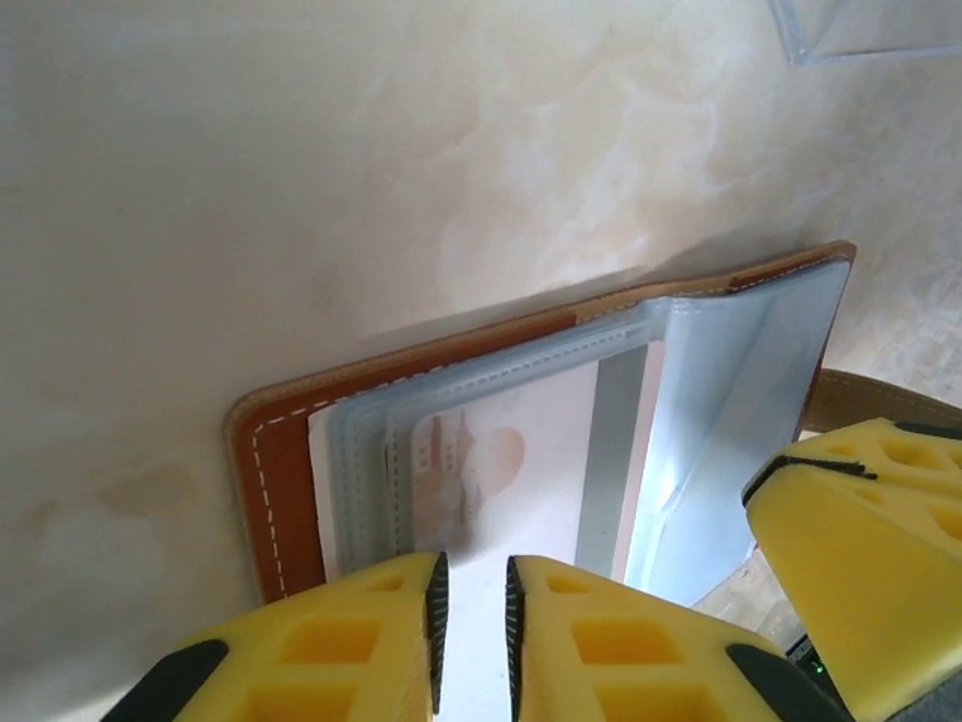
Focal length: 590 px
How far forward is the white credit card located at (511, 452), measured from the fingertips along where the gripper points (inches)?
0.5 inches

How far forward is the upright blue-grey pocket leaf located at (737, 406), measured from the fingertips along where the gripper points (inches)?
2.3 inches

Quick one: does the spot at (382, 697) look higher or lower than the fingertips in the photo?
lower

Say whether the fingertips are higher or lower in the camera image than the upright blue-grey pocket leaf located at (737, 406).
lower

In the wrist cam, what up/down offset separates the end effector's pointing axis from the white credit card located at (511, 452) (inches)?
0.6 inches up

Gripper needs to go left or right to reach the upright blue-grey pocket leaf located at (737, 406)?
right

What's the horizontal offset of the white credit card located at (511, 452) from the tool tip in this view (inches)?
0.2 inches to the right

